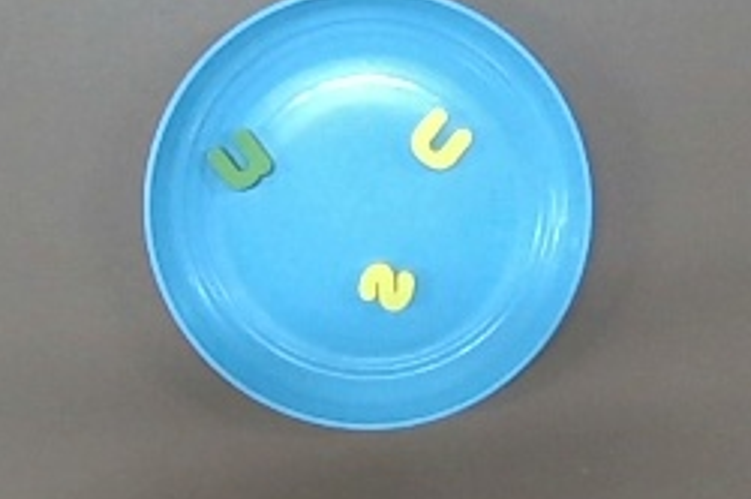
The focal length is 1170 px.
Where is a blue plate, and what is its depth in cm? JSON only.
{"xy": [370, 269], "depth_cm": 53.3}
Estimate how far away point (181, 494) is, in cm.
55.8
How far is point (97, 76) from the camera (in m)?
0.53
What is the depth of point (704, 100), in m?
0.53
